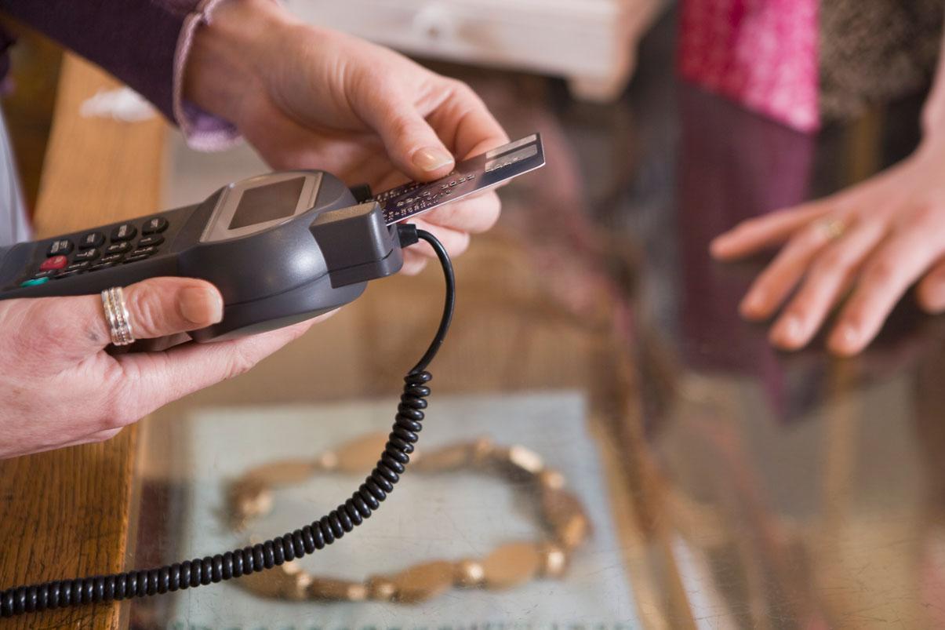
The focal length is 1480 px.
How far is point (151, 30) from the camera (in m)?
0.68
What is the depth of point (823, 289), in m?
0.71
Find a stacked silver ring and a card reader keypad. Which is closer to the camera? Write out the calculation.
Stacked silver ring: at (118, 316), depth ≈ 51.7 cm
Card reader keypad: at (100, 251), depth ≈ 57.2 cm
Depths: 51.7 < 57.2
Answer: stacked silver ring
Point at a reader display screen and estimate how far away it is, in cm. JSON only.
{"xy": [267, 202], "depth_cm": 54.8}
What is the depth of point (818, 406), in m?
0.66
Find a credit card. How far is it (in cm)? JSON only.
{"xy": [464, 179], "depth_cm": 55.7}
